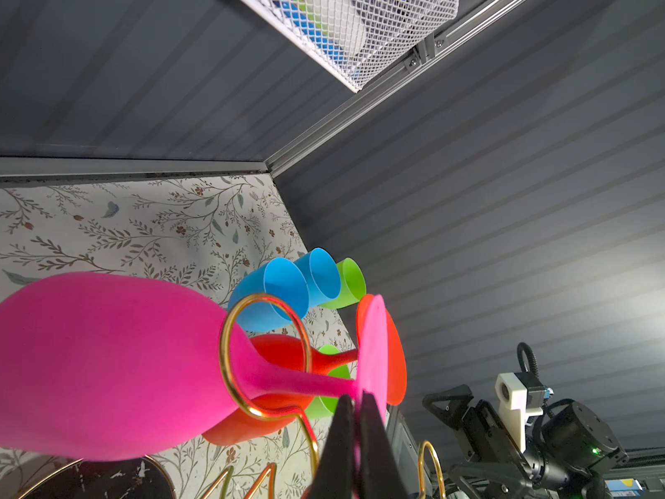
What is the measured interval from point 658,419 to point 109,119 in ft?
3.83

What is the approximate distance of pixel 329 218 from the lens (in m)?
0.78

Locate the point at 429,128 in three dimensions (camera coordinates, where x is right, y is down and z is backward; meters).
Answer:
(0.228, -0.262, -0.630)

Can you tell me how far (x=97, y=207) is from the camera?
1.263 ft

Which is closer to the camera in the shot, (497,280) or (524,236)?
(524,236)

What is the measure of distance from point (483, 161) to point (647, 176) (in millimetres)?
299

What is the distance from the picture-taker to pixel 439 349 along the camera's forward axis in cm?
74.6

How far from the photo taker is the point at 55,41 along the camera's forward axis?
0.26 metres

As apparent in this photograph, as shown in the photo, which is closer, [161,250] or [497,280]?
[161,250]

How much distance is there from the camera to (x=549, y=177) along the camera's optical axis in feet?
1.83

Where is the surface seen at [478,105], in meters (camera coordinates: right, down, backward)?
(0.319, -0.292, -0.581)

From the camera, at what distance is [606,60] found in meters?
0.48

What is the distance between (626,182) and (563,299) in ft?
0.84

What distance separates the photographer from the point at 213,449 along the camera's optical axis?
386mm

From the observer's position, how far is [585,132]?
51.8 cm

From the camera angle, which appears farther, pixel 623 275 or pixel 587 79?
pixel 623 275

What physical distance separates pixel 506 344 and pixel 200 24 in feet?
2.68
